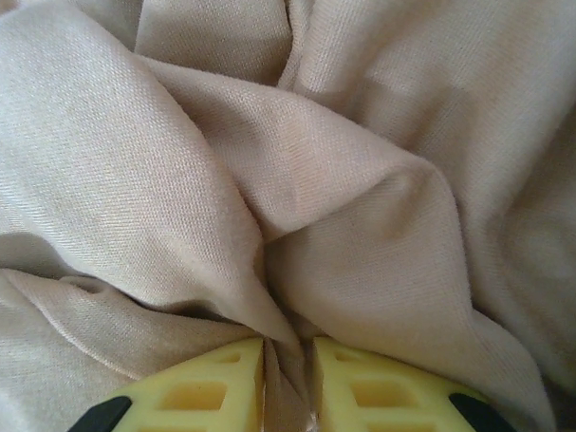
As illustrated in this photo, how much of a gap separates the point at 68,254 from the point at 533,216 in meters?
0.081

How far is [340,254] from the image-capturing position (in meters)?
0.066

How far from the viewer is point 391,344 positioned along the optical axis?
0.069 metres

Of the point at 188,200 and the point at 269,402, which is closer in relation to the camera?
the point at 188,200

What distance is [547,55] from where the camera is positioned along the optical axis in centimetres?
5.2

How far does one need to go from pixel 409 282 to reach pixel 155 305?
4.7cm

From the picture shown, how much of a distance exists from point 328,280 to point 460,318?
2.3 cm

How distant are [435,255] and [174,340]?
2.03 inches

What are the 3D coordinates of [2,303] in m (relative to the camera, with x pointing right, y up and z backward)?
(-0.060, -0.018, -0.077)

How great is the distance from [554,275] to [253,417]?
59mm

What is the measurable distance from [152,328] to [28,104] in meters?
0.044

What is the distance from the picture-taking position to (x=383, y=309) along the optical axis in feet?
0.213

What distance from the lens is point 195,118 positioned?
0.199 feet

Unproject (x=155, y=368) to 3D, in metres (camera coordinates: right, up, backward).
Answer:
(-0.027, -0.031, -0.074)

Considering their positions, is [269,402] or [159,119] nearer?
[159,119]

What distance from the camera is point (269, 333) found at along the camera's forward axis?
0.250 ft

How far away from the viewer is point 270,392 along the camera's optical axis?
80 mm

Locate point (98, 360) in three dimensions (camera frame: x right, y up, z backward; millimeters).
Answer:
(-39, -29, -75)

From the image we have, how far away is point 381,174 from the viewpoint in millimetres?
54

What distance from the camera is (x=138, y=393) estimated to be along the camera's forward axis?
6.4 cm
